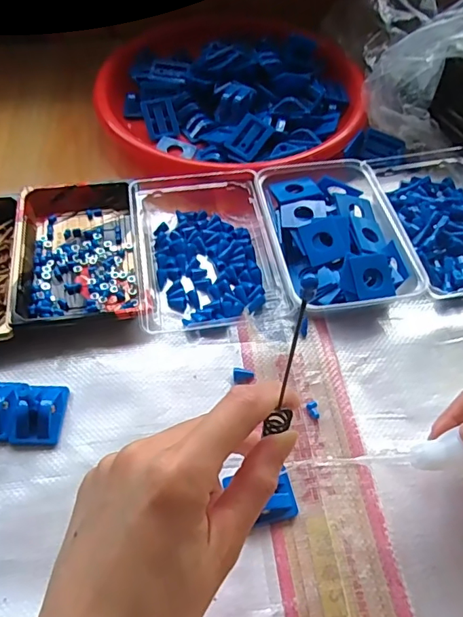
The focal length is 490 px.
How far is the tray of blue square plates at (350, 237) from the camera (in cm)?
43.8
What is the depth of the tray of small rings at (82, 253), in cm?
43.5
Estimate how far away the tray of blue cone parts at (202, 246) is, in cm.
44.0
